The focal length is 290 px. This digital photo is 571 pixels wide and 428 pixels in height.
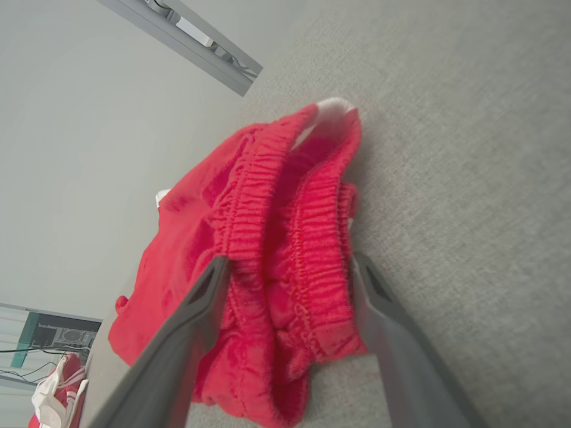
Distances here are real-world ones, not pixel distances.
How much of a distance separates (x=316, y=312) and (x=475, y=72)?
0.104m

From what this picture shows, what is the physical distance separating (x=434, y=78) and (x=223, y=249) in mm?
111

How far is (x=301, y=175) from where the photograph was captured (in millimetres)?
122

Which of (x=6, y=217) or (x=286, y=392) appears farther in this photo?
(x=6, y=217)

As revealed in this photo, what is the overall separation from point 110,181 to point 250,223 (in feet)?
2.230

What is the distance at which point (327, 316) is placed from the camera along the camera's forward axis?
96 millimetres

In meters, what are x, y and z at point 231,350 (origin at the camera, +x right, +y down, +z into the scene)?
(-0.021, 0.052, 0.112)

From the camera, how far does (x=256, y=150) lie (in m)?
0.117

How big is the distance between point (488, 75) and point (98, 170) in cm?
72.7

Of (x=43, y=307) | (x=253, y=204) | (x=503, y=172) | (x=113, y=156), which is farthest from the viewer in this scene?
(x=43, y=307)

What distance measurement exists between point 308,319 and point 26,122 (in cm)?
70.6

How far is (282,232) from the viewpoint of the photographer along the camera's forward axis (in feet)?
0.370

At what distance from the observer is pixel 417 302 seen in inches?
3.69

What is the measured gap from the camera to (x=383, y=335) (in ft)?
0.240

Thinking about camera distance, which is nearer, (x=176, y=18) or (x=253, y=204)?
(x=253, y=204)

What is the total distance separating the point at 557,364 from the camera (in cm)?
6.5

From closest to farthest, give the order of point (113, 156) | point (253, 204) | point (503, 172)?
point (503, 172) < point (253, 204) < point (113, 156)

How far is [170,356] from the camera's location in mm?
67

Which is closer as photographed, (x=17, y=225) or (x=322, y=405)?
(x=322, y=405)

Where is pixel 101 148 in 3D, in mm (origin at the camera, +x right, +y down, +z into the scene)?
(-388, -137, 610)

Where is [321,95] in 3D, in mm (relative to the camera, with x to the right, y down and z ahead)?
(23, -77, 190)

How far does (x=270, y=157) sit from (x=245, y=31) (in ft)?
1.676

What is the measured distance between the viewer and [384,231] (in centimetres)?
11.2
